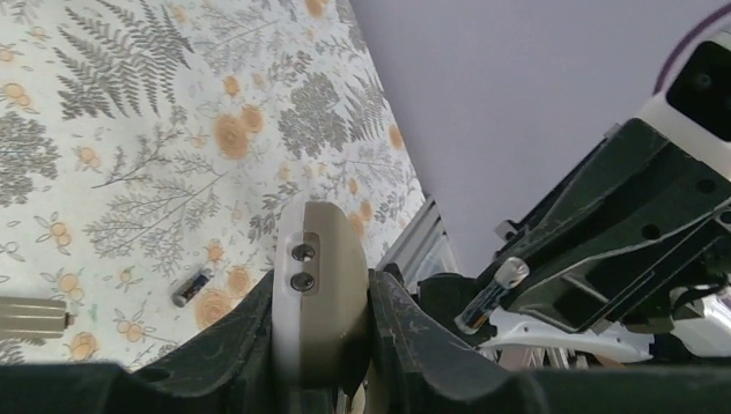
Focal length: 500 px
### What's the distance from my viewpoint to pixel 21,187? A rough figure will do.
Maybe 31 centimetres.

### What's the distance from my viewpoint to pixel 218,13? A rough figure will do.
Maybe 50 centimetres.

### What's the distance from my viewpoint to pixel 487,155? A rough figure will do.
Maybe 81 centimetres.

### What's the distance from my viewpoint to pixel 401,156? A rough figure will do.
Maybe 81 centimetres.

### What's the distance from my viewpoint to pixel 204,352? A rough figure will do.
Maybe 8 centimetres.

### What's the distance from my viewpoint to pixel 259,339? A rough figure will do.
Maybe 9 centimetres.

